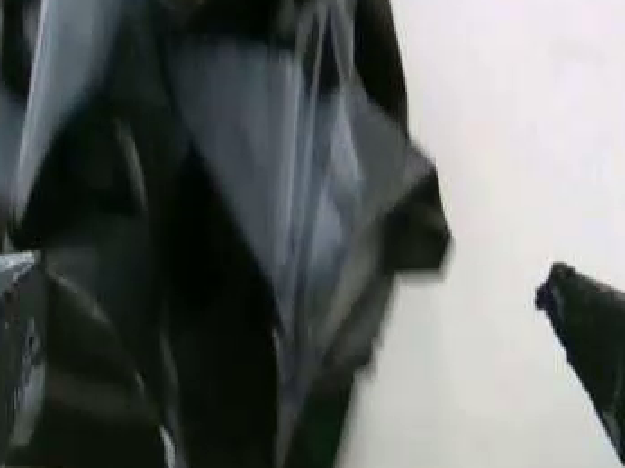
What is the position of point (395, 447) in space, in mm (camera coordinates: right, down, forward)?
(60, 119, 444)

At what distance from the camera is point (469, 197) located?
41.0 centimetres

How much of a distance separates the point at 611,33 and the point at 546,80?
0.041m

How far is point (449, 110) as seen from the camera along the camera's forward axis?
0.400m

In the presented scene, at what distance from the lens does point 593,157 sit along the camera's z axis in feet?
1.331

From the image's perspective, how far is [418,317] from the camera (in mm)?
425

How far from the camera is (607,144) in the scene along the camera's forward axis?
0.404 meters

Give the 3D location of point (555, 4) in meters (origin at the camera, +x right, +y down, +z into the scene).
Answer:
(0.148, -0.106, 0.390)

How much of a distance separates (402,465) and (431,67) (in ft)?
0.709

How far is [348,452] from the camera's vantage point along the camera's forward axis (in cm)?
44.6

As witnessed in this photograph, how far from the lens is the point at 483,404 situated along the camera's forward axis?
43.6cm

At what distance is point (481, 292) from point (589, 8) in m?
0.148

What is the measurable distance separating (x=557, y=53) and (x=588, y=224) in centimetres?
8.7

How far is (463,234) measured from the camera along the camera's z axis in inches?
16.33

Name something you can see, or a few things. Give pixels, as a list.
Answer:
- bags [199,193]
